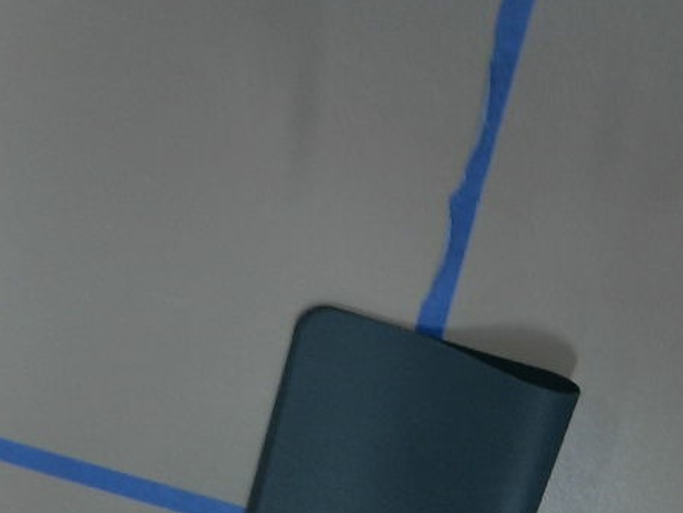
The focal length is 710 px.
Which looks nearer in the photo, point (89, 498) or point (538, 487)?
point (538, 487)

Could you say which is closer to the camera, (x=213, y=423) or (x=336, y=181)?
(x=336, y=181)

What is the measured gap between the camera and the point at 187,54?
0.243 metres

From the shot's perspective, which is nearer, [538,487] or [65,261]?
[538,487]

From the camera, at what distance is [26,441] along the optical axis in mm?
288

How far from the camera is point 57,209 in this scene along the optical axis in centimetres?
26.4

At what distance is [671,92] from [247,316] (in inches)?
6.39

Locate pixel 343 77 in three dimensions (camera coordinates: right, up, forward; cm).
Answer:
(0.1, 6.0, 23.5)

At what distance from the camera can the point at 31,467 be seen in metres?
0.290

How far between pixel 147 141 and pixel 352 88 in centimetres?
7.6

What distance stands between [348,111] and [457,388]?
0.332ft

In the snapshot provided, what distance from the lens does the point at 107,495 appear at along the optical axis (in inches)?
11.27

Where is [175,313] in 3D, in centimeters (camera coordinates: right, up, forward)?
(-6.1, -2.1, 26.5)

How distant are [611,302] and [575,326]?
15mm

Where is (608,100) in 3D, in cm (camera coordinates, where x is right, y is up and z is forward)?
(8.6, 5.0, 22.2)

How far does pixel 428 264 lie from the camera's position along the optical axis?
244mm

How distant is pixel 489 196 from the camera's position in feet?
0.771

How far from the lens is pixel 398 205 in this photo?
241mm

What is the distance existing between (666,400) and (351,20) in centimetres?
16.8

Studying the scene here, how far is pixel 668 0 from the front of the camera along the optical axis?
21.2cm

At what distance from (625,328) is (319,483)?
0.122 metres
